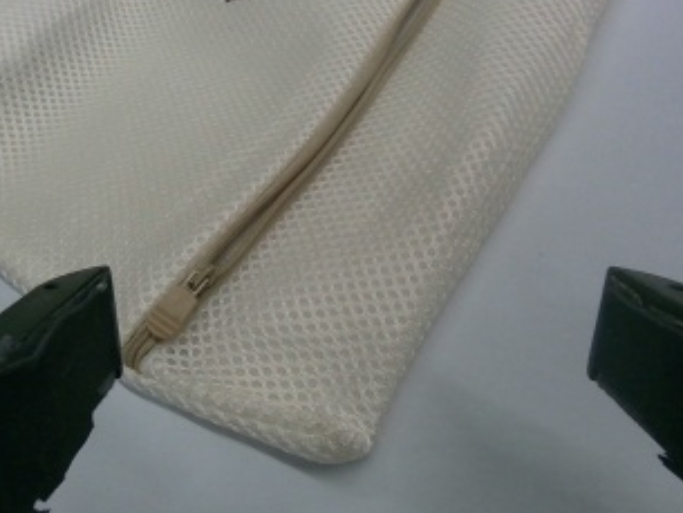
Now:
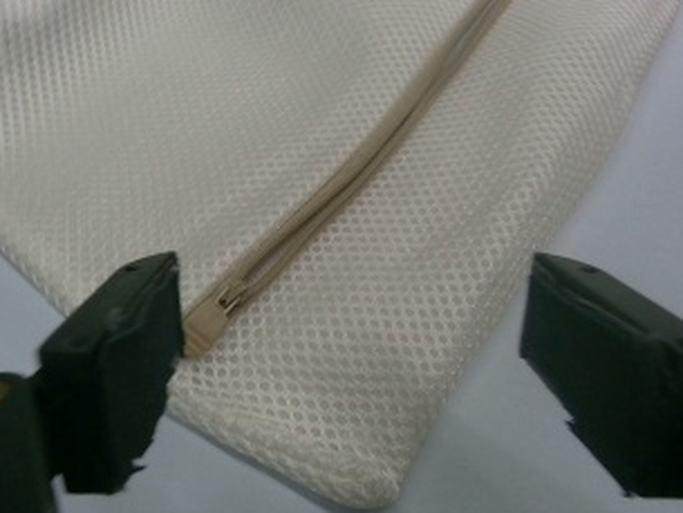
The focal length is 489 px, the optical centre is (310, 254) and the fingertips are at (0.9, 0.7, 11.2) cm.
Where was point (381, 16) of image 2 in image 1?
[333, 5]
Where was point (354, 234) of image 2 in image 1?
[318, 208]
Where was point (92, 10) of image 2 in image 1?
[67, 44]
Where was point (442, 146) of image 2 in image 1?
[399, 114]
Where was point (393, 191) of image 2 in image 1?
[354, 163]
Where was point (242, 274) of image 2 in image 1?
[210, 258]
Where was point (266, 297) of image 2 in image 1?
[235, 277]
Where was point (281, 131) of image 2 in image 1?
[244, 124]
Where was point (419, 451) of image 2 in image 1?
[391, 403]
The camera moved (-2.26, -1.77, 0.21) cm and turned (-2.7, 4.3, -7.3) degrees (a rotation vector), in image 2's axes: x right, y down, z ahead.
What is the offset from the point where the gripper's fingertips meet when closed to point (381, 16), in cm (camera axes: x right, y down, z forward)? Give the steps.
Match in image 1: (333, 5)
Lens distortion: small
With the camera's turn undone = (333, 5) rotated by (2.7, -4.3, 7.3) degrees = (330, -21)
Disparity in x = 330 - 381 = -51 px
Pixels from centre = 330 - 310 = 20 px
Depth = (focal length × move right - pixels from centre × move ahead) / disparity = (489 × (-2.26) - 20 × 0.21) / (-51) = (-1105.14 - 4.2) / (-51) = -1109.34 / (-51) = 21.8 cm
Right of the camera = (x - centre x) × depth / focal length = (381 - 310) × 21.8 / 489 = 3.2 cm
Down from the camera = (y - centre y) × depth / focal length = (16 - 254) × 21.8 / 489 = -10.6 cm
Offset = (right, down, depth) - fingertips = (3.2, -10.6, 21.8) - (0.9, 0.7, 11.2) = (2.3, -11.3, 10.6) cm
Between the fingers? no
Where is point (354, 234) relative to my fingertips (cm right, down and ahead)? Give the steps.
Match in image 1: (318, 208)
Lens distortion: small
With the camera's turn undone = (318, 208) rotated by (2.7, -4.3, 7.3) degrees = (289, 184)
Disparity in x = 289 - 354 = -65 px
Pixels from centre = 289 - 310 = -21 px
Depth = (focal length × move right - pixels from centre × move ahead) / disparity = (489 × (-2.26) - (-21) × 0.21) / (-65) = (-1105.14 - (-4.41)) / (-65) = -1100.73 / (-65) = 16.9 cm
Right of the camera = (x - centre x) × depth / focal length = (354 - 310) × 16.9 / 489 = 1.5 cm
Down from the camera = (y - centre y) × depth / focal length = (234 - 254) × 16.9 / 489 = -0.7 cm
Offset = (right, down, depth) - fingertips = (1.5, -0.7, 16.9) - (0.9, 0.7, 11.2) = (0.6, -1.4, 5.7) cm
Between the fingers? no
